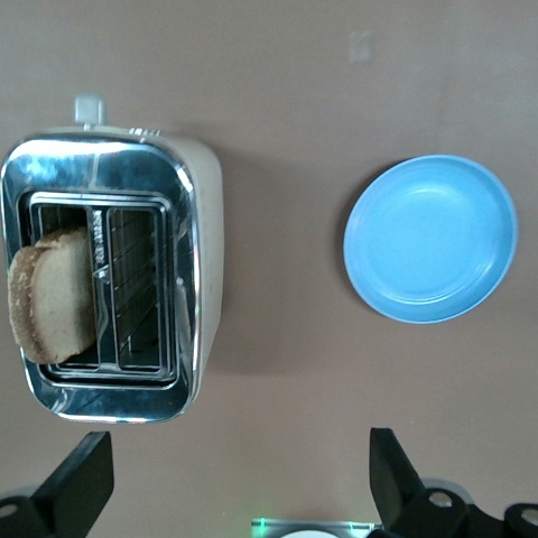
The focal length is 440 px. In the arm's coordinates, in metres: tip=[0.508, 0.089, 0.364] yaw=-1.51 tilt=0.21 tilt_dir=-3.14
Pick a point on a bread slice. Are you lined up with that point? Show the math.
Bread slice: pixel (52, 318)
Going straight down, the gripper lands at: (266, 233)
Gap right in the image ≈ -0.157 m
Gap up in the image ≈ -0.017 m
Image right, in the arm's axes = (cos(yaw), sin(yaw)) = (cos(-1.51), sin(-1.51)) = (0.061, -0.998)
Image up, in the arm's axes = (-sin(yaw), cos(yaw)) = (0.998, 0.061)
Move = gap right · image right + gap up · image up = -0.157 · (0.061, -0.998) + (-0.017) · (0.998, 0.061) = (-0.027, 0.156) m
Target = tip + move = (0.508, 0.089) + (-0.027, 0.156) = (0.481, 0.245) m
Distance to move = √((-0.027)² + 0.156²) = 0.158 m
Lined up (within 0.02 m)? 0.158 ≥ 0.02, so no
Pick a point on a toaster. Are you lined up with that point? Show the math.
Toaster: pixel (141, 187)
Going straight down, the gripper lands at: (266, 233)
Gap right in the image ≈ -0.087 m
Gap up in the image ≈ 0.075 m
Image right, in the arm's axes = (cos(yaw), sin(yaw)) = (cos(-1.51), sin(-1.51)) = (0.061, -0.998)
Image up, in the arm's axes = (-sin(yaw), cos(yaw)) = (0.998, 0.061)
Move = gap right · image right + gap up · image up = -0.087 · (0.061, -0.998) + 0.075 · (0.998, 0.061) = (0.070, 0.091) m
Target = tip + move = (0.508, 0.089) + (0.070, 0.091) = (0.578, 0.180) m
Distance to move = √(0.070² + 0.091²) = 0.115 m
Lined up (within 0.02 m)? 0.115 ≥ 0.02, so no
